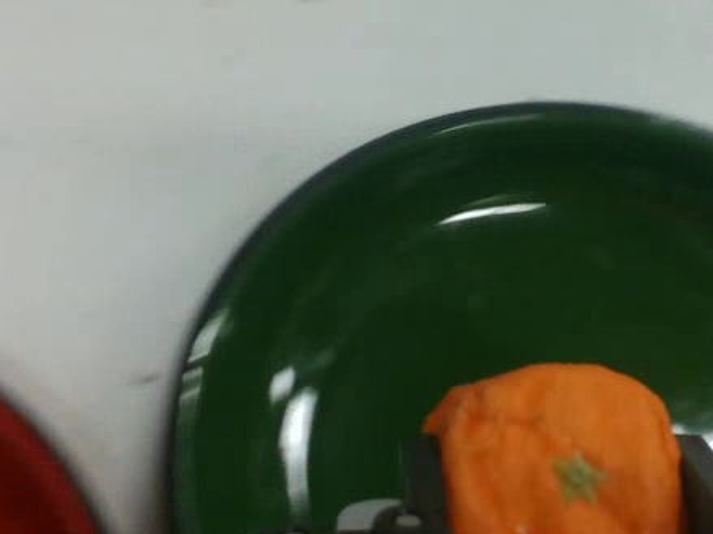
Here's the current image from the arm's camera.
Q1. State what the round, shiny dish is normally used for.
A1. It is normally used for holding or serving food.

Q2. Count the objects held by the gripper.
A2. The gripper is holding one object.

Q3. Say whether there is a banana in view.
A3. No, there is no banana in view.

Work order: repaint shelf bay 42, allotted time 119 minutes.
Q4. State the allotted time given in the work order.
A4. 119 minutes

Q5. What distance separates the orange seen at <566, 474> from the camera?
A5. About 16.2 centimeters.

